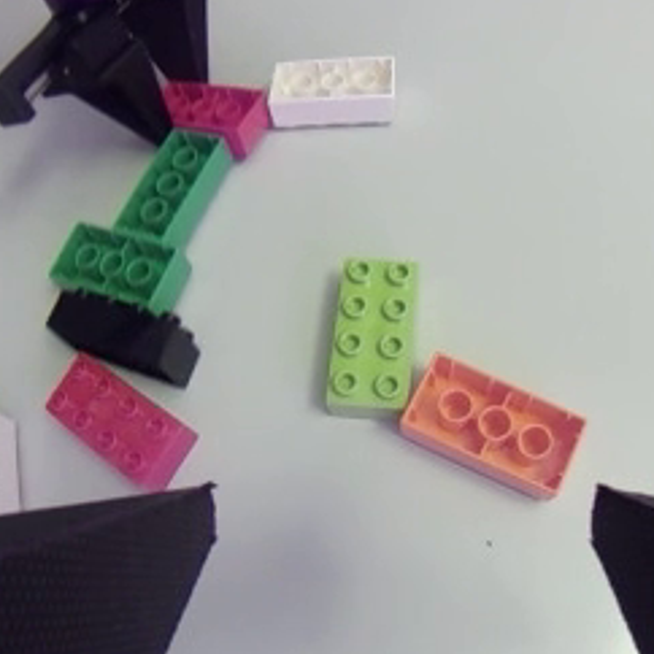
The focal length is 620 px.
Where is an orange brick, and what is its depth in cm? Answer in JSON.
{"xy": [493, 420], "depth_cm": 22.8}
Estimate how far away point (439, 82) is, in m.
0.316
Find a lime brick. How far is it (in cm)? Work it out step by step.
Position in the image: (376, 331)
Edge pixels: (333, 334), (414, 340)
Size in pixels = √((414 − 333)² + (340 − 334)²) = 81 px
Physical size ≈ 3.1 cm
Distance = focal length × physical size ÷ size in pixels = 620 × 3.1 ÷ 81 = 23.7 cm
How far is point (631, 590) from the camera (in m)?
0.093
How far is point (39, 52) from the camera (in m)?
0.203
